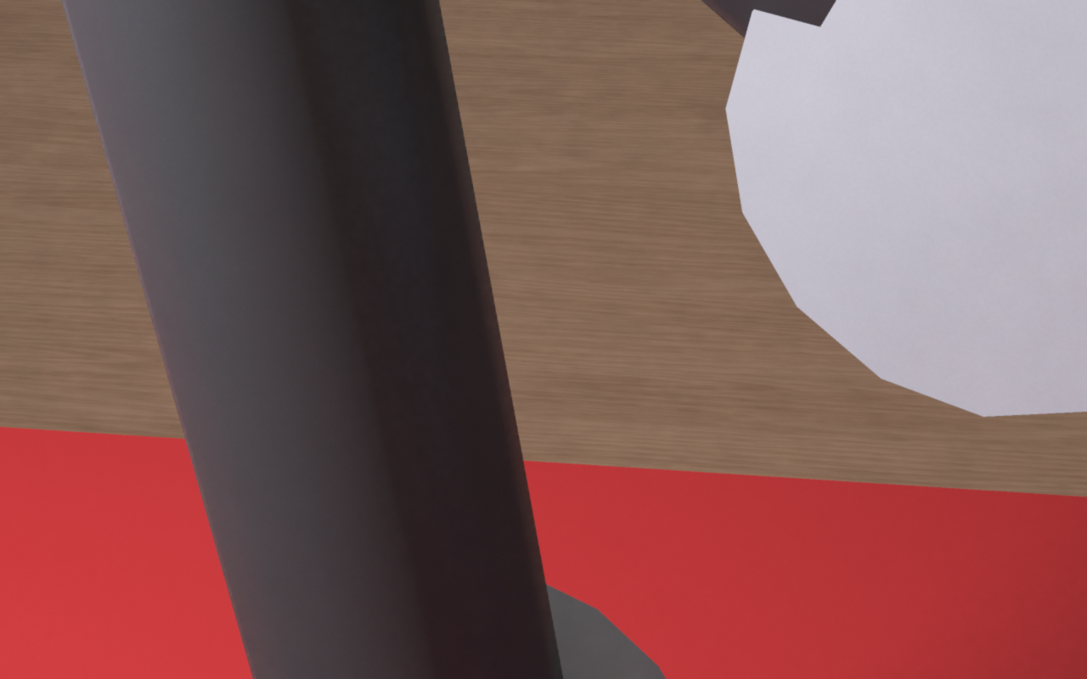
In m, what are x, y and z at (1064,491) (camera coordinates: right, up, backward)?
(0.581, -0.169, -2.018)

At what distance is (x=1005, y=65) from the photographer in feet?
1.123

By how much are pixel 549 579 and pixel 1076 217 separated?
52.8 centimetres

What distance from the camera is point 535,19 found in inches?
122.34

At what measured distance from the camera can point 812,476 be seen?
6.706 ft

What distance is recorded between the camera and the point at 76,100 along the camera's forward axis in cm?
286.0

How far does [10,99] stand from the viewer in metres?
2.865

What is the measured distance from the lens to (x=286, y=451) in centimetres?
42.3

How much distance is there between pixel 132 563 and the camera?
860 mm

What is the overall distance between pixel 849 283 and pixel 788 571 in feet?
1.575

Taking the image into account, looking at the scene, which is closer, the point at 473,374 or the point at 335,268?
the point at 335,268

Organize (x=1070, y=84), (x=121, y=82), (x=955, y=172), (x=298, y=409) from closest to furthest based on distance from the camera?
1. (x=1070, y=84)
2. (x=955, y=172)
3. (x=121, y=82)
4. (x=298, y=409)

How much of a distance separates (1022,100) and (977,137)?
1.3cm

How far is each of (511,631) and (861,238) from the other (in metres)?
0.150

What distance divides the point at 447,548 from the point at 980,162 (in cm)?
16.5

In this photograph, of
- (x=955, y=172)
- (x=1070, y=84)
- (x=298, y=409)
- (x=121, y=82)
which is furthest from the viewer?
(x=298, y=409)

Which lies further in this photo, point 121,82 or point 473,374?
point 473,374

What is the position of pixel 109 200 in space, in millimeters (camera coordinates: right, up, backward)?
(-621, 199, -2590)

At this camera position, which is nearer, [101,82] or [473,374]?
[101,82]

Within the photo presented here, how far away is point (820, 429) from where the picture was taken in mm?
2117

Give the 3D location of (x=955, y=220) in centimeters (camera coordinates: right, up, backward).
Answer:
(8.3, 2.4, -36.5)

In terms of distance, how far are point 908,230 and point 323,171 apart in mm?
125

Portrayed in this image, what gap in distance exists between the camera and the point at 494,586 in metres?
0.458
